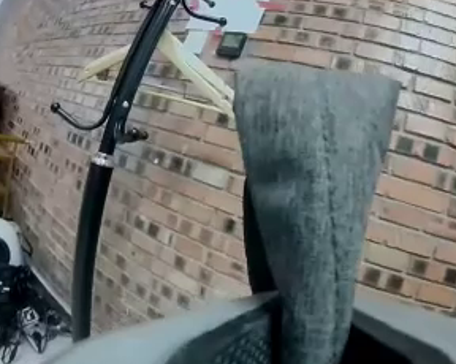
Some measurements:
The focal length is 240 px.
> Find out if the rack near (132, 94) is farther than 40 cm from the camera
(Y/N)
Y
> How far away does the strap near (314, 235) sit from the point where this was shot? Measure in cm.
7.1
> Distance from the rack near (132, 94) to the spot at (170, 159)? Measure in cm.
33.7
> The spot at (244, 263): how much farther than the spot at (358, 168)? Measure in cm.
60.5
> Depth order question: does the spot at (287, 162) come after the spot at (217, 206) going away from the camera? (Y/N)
N
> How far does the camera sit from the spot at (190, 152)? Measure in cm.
77.8
